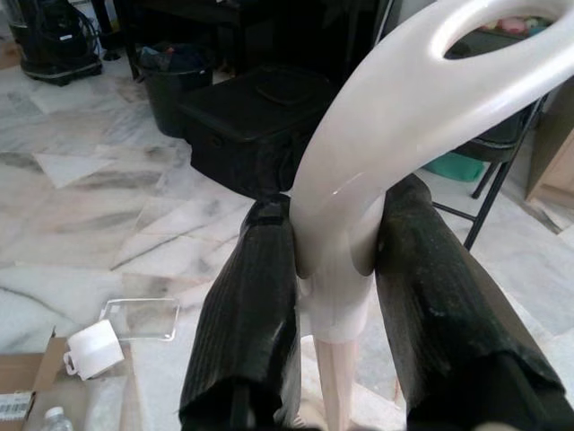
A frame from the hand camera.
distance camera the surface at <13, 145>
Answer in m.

1.292

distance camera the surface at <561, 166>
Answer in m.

1.135

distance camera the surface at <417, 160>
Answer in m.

0.062

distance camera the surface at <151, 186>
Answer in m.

1.174

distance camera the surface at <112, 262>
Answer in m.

0.948

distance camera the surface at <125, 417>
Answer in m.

0.697

